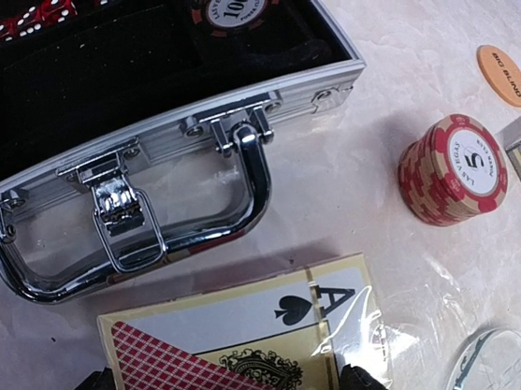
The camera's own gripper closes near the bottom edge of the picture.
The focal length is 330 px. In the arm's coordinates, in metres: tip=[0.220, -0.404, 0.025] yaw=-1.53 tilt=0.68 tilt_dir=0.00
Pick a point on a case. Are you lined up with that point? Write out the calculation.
Case: pixel (150, 63)
Where the gripper would land if lowered straight down: (226, 388)
Offset right in the image: about -0.031 m
Offset up in the image: about 0.129 m
Image right, in the arm's axes = (cos(yaw), sin(yaw)) = (cos(-1.53), sin(-1.53)) = (0.041, -0.999)
Image up, in the arm's axes = (-sin(yaw), cos(yaw)) = (0.999, 0.041)
Move = offset right * image right + offset up * image up = -0.031 * (0.041, -0.999) + 0.129 * (0.999, 0.041) = (0.128, 0.036) m
New position = tip + move = (0.220, -0.404) + (0.128, 0.036) = (0.348, -0.368) m
Length of the move = sqrt(0.128^2 + 0.036^2) = 0.133 m
Lined up (within 0.02 m)? 0.133 >= 0.02, so no
